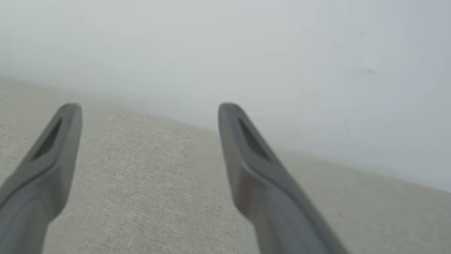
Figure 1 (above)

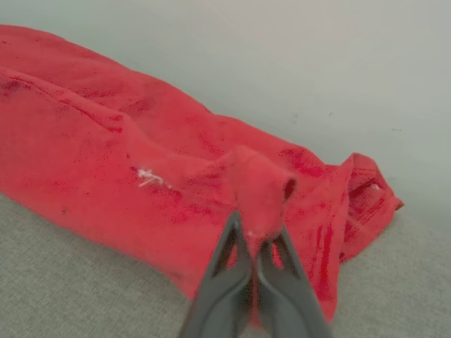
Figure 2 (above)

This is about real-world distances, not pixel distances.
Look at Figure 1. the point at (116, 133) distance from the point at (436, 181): 19.8in
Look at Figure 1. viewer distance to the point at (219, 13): 21.0in
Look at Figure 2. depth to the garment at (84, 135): 7.3in
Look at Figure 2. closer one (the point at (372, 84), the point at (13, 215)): The point at (13, 215)
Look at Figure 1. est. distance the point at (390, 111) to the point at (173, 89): 13.1in
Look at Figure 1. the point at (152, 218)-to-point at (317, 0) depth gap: 8.1in
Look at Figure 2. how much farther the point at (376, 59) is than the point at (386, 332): 6.0in
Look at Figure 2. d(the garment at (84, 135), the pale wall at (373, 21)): 11.0in
